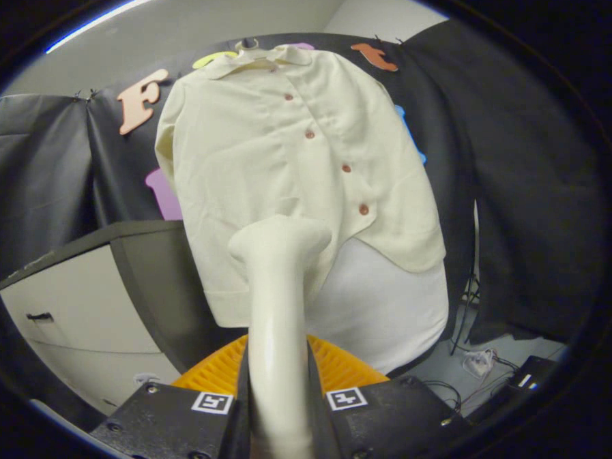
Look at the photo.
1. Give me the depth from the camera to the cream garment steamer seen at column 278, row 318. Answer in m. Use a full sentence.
From the viewpoint of this photo, the cream garment steamer seen at column 278, row 318 is 0.116 m away.
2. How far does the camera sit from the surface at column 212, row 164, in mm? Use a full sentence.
Seen from the camera, the surface at column 212, row 164 lies at a depth of 308 mm.
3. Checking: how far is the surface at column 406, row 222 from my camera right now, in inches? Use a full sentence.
The estimated depth of the surface at column 406, row 222 from the camera is 12.9 in.
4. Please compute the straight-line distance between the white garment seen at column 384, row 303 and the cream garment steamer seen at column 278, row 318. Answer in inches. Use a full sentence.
Measured in 3D, the distance from the white garment seen at column 384, row 303 to the cream garment steamer seen at column 278, row 318 is 10.1 in.
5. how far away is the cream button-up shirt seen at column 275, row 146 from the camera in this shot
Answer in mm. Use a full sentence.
Looking through the camera, the cream button-up shirt seen at column 275, row 146 is about 321 mm away.
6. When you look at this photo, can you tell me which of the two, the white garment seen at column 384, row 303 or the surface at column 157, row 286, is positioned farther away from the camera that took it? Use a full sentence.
Looking at the white garment seen at column 384, row 303 and the surface at column 157, row 286, the one further back is the white garment seen at column 384, row 303.
